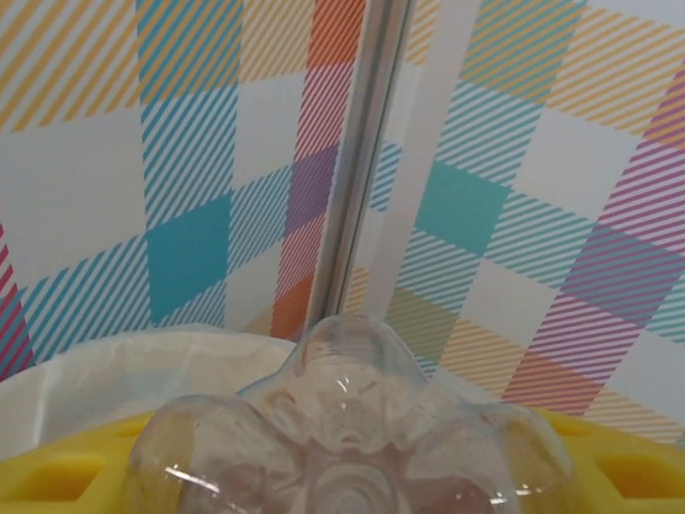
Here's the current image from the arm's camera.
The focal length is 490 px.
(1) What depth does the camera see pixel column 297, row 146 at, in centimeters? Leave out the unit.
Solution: 45
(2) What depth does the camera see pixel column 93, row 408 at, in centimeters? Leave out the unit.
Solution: 30
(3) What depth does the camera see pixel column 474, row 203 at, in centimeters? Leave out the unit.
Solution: 52
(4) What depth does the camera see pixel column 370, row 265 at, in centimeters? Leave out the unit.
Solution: 63
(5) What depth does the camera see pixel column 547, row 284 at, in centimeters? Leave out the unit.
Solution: 52
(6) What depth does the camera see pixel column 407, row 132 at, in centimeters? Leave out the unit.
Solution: 53
